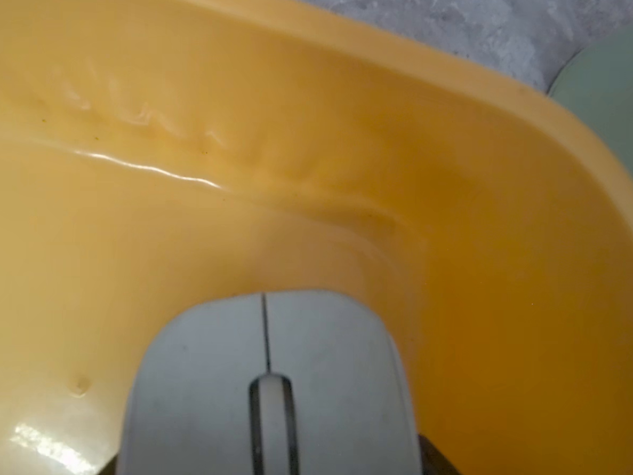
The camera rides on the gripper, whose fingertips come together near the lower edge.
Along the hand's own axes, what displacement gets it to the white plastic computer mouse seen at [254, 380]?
Your fingertips get to the white plastic computer mouse if you move the hand 0.6 cm to the left, 3.4 cm up and 1.0 cm back.
